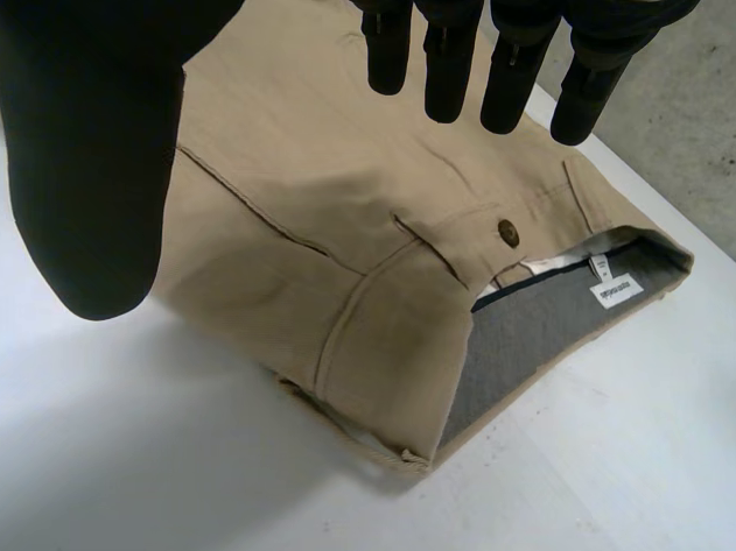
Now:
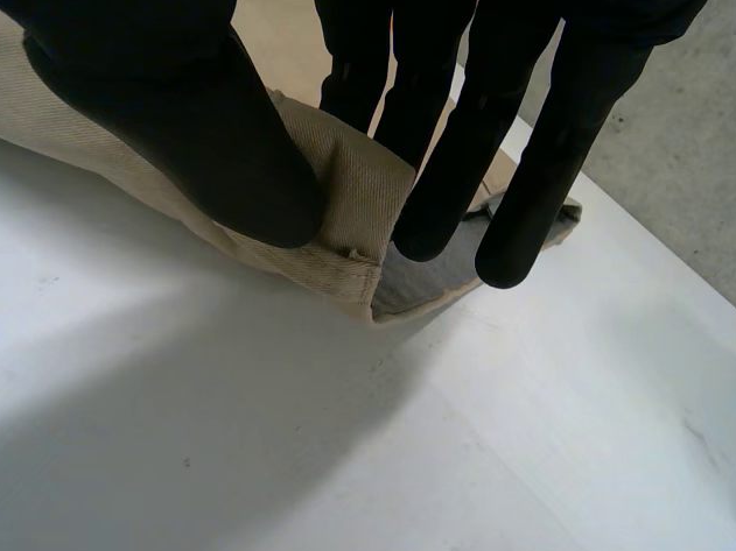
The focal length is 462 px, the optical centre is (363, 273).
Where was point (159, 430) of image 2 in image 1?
[302, 489]
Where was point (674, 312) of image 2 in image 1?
out of view
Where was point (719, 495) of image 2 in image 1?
out of view
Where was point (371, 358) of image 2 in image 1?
[483, 423]
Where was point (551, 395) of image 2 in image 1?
[659, 472]
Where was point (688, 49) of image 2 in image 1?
out of view
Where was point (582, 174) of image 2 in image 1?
[681, 216]
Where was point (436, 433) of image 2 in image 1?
[547, 508]
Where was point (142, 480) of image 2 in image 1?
[291, 538]
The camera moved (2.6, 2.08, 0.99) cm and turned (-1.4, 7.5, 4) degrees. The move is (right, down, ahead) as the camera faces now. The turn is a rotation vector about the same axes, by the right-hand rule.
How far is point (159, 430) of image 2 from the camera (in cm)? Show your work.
In image 1: (302, 489)
Lens distortion: small
With the camera's turn undone = (302, 489) rotated by (1.4, -7.5, -4) degrees = (255, 486)
Disparity in x = 255 - 159 = 96 px
Pixels from centre = 255 - 363 = -108 px
Depth = (focal length * move right - pixels from centre * move ahead) / disparity = (462 * 2.6 - (-108) * 0.99) / 96 = (1201.2 - (-106.92)) / 96 = 1308.12 / 96 = 13.6 cm
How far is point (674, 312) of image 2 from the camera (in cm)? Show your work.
In image 1: out of view, so can't triangulate
Depth by eye ≈ 42.6 cm
